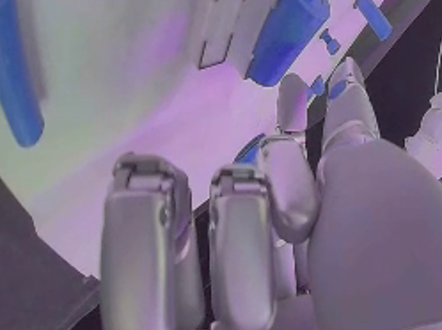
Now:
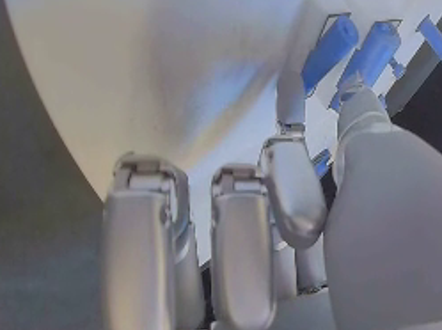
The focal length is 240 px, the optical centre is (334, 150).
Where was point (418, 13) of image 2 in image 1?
out of view
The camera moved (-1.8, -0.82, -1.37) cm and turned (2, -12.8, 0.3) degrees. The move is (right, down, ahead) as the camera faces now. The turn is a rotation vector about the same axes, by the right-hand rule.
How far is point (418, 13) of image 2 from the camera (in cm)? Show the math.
In image 1: out of view, so can't triangulate
Estimated depth ≈ 21.8 cm
